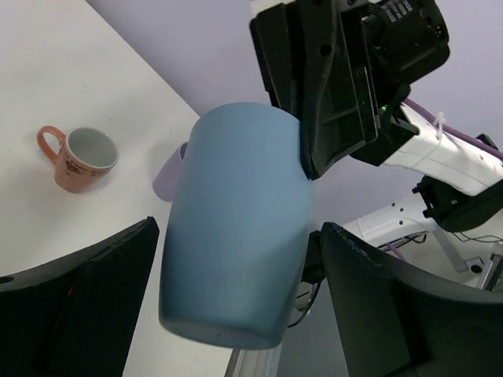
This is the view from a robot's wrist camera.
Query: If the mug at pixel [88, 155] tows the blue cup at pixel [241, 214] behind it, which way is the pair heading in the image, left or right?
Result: left
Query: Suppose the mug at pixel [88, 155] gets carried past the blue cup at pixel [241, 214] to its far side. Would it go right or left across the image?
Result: right
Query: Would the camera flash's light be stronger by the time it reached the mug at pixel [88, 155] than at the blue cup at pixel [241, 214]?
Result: no
